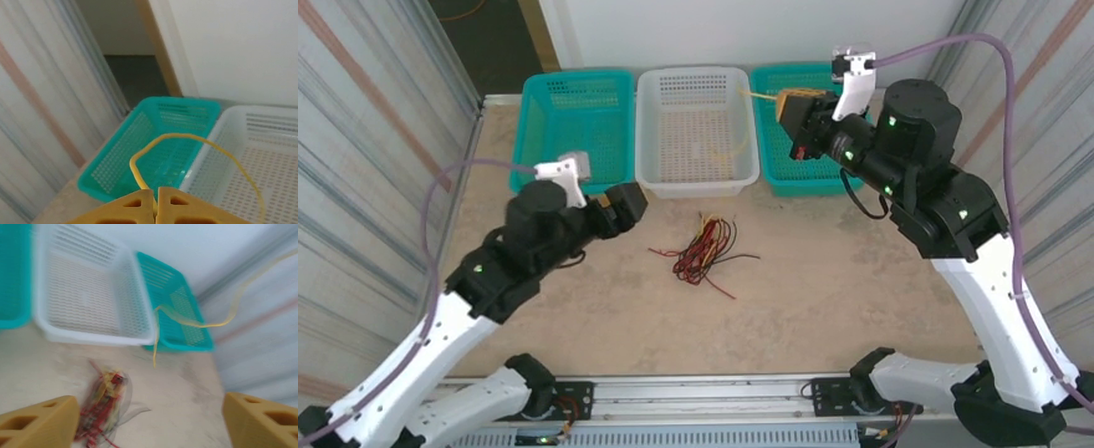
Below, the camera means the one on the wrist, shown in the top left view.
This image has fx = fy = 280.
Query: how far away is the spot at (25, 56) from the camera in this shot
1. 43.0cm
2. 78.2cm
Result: 2.
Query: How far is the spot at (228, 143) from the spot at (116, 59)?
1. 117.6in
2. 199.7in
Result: 1.
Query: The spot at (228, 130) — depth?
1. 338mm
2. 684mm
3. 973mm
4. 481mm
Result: 2.
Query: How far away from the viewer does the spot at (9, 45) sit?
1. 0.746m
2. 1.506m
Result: 1.
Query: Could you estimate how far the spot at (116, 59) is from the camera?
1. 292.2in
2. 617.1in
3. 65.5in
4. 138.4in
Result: 4.
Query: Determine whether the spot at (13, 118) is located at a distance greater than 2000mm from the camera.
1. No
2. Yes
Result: 1.
